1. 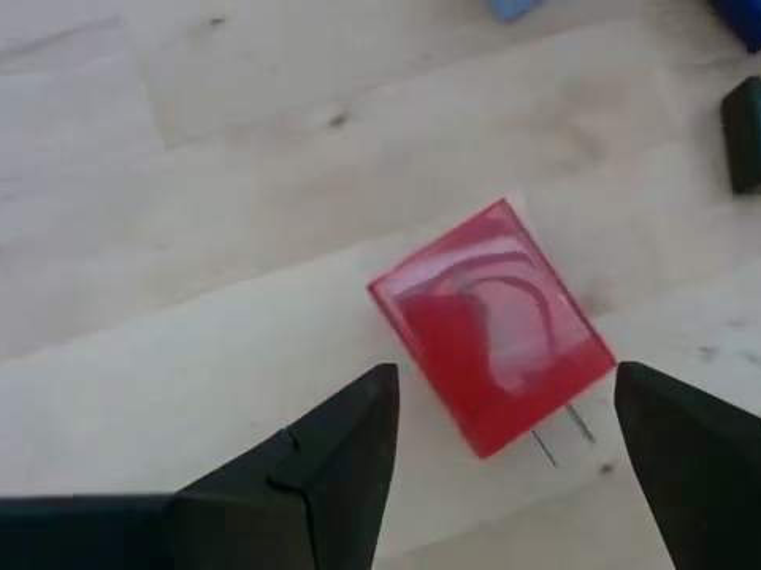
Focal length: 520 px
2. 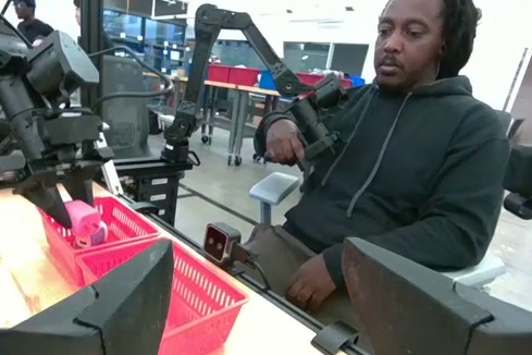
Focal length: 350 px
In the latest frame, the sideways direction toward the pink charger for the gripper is left.
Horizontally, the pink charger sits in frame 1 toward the right.
